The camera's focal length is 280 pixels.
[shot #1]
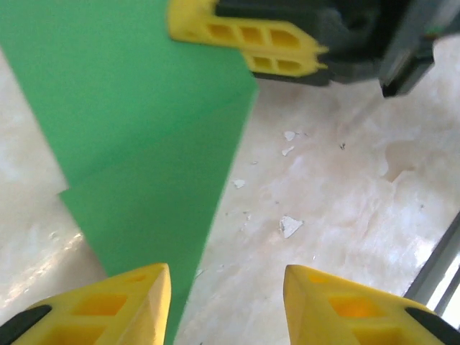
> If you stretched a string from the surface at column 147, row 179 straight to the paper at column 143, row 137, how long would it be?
0.8 inches
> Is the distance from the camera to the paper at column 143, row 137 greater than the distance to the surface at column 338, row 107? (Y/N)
N
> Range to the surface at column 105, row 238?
5.3 inches
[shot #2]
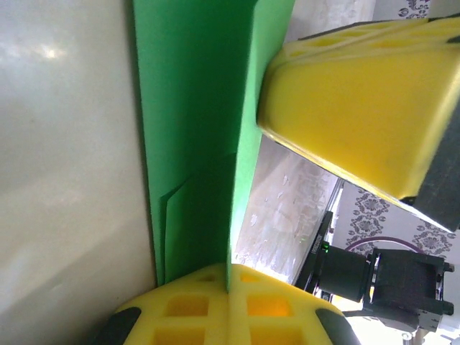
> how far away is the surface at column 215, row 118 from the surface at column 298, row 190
6.6 inches
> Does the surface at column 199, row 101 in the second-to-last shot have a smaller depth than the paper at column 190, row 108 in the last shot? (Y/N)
N
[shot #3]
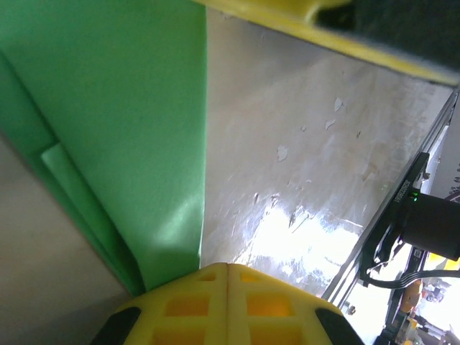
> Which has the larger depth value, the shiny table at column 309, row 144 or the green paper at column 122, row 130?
the shiny table
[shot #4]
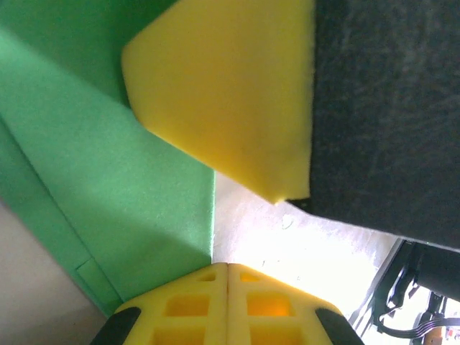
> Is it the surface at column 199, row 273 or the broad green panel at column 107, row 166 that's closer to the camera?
the broad green panel at column 107, row 166
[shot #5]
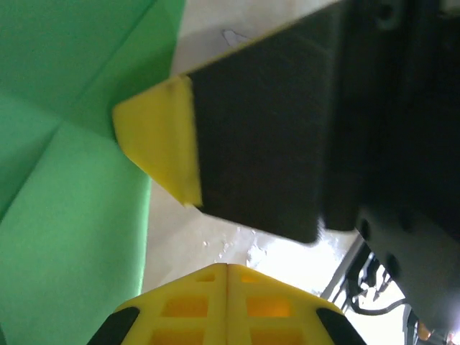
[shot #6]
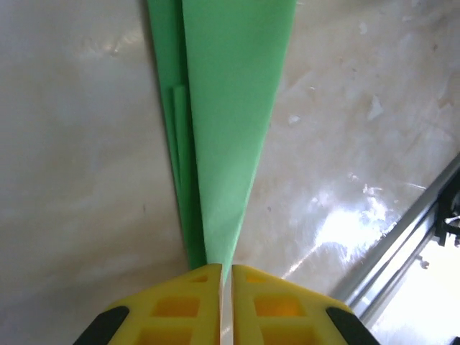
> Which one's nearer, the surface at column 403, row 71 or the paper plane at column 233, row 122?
the paper plane at column 233, row 122
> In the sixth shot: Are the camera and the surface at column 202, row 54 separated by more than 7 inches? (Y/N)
N
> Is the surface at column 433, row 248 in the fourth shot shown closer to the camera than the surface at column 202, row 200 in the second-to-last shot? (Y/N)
N
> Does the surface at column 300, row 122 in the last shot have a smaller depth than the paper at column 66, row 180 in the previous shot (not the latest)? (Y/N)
N
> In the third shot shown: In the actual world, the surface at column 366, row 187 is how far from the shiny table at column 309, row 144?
4.8 inches
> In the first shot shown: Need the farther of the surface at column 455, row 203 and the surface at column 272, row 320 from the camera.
the surface at column 455, row 203
